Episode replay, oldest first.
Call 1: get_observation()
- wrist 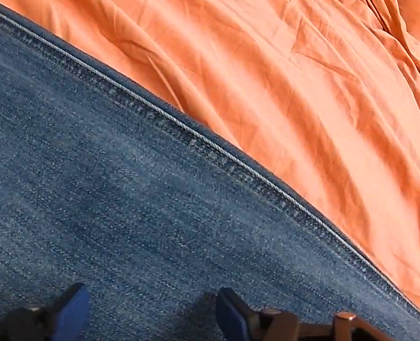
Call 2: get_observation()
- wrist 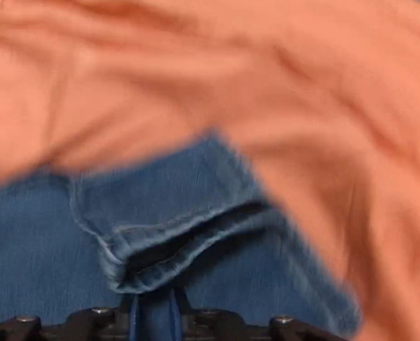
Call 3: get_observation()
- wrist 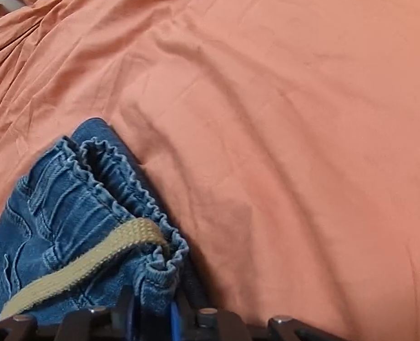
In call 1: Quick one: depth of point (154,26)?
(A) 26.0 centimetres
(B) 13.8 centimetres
(A)
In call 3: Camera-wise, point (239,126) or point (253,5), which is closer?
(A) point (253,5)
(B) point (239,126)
(B)
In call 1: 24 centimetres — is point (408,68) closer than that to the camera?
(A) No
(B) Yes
(A)
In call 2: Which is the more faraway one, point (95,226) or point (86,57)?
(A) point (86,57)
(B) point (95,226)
(A)
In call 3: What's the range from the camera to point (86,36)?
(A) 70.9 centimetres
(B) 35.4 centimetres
(B)
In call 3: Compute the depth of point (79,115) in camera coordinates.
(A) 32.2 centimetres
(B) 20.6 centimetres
(A)
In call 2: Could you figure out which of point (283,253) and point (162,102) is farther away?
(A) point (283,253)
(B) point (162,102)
(B)
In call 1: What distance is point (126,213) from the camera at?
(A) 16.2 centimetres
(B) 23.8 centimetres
(A)
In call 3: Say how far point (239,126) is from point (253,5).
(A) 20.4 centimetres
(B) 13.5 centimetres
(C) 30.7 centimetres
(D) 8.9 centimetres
(D)
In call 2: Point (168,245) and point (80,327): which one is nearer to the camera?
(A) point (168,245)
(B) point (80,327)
(B)
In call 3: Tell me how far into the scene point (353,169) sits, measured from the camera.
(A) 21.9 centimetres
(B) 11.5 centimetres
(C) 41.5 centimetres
(B)
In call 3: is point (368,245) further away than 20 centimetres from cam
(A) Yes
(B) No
(B)
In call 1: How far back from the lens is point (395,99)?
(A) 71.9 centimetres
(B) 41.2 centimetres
(B)
